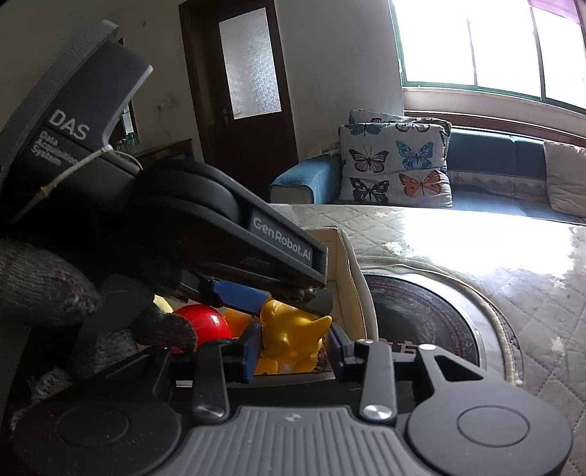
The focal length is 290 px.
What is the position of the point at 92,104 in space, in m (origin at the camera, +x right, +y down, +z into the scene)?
(-0.059, -0.041, 0.063)

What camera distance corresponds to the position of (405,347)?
0.755 ft

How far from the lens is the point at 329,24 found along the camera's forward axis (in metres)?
1.555

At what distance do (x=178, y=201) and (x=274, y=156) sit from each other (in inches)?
92.18

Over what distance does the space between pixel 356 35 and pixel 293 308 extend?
2.030m

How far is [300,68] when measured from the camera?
1766 mm

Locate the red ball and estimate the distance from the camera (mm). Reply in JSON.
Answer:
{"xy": [205, 324], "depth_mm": 171}

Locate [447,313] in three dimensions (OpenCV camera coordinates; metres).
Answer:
(0.159, 0.075, 0.256)

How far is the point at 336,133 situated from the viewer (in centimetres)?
187.2

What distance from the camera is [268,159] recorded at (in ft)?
7.701

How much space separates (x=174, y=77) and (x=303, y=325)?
2691 millimetres

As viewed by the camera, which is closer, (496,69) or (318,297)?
(318,297)

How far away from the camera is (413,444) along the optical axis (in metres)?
0.039

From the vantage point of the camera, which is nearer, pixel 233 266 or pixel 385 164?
pixel 233 266

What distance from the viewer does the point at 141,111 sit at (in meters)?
2.367

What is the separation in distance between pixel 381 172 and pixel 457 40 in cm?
174.5

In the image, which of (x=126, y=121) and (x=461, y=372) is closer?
(x=461, y=372)

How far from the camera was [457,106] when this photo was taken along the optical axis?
1907 millimetres
